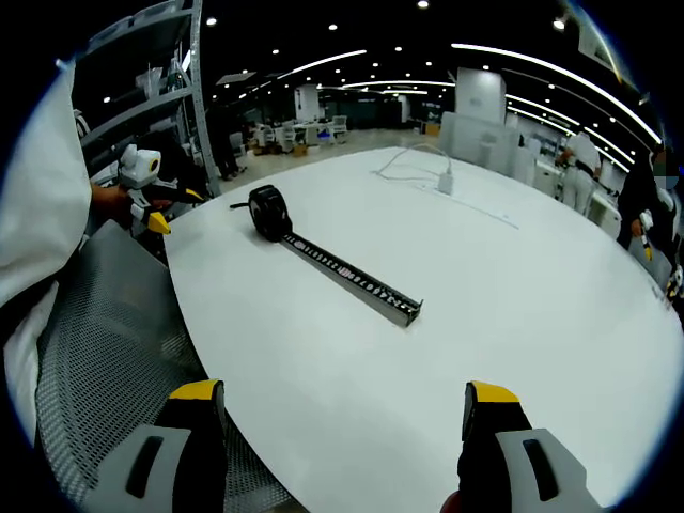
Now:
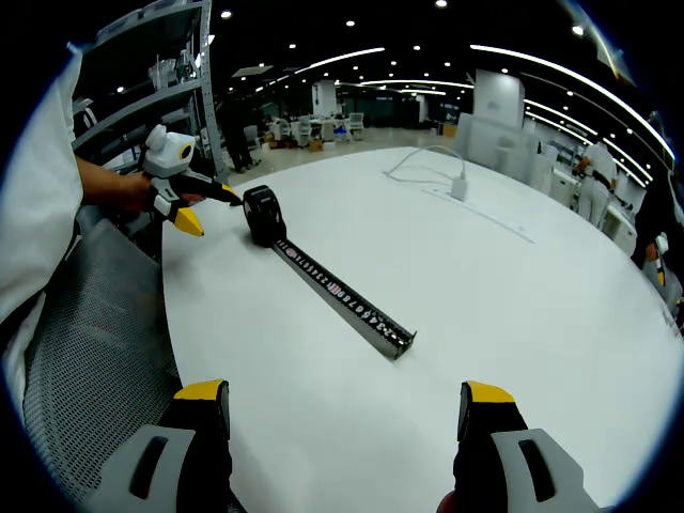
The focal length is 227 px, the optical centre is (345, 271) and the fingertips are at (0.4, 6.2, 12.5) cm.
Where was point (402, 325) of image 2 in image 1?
[409, 297]
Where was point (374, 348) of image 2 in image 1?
[386, 319]
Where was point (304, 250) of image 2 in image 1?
[311, 241]
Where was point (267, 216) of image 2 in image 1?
[275, 212]
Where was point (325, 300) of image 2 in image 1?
[336, 282]
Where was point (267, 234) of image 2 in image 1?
[274, 230]
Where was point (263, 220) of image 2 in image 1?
[270, 217]
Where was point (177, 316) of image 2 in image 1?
[193, 308]
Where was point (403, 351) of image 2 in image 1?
[413, 318]
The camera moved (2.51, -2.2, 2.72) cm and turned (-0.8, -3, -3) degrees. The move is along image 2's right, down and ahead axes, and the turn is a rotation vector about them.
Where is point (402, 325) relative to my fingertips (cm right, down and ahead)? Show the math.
Same point in image 1: (409, 297)
Lens distortion: small
With the camera's turn undone = (409, 297) rotated by (0.8, 3, 3) degrees = (421, 298)
Shift in y = 298 - 325 = -27 px
Pixels from centre = 298 - 271 = 27 px
Depth = (focal length * move down - pixels from centre * move ahead) / shift = (227 * (-2.2) - 27 * 2.72) / (-27) = (-499.4 - 73.44) / (-27) = -572.84 / (-27) = 21.2 cm
Right of the camera: about 5.6 cm
Down from the camera: about 5.3 cm
Offset = (right, down, depth) - fingertips = (5.6, 5.3, 21.2) - (0.4, 6.2, 12.5) = (5.2, -0.9, 8.7) cm
Is that point where the fingertips would close? no
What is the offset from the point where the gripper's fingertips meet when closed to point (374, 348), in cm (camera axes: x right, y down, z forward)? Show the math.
Same point in image 1: (386, 319)
Lens distortion: too large to triangulate
Depth by eye: about 19.3 cm
Right of the camera: about 2.6 cm
Down from the camera: about 6.9 cm
Offset = (right, down, depth) - fingertips = (2.6, 6.9, 19.3) - (0.4, 6.2, 12.5) = (2.2, 0.7, 6.8) cm
Is that point where the fingertips would close? no
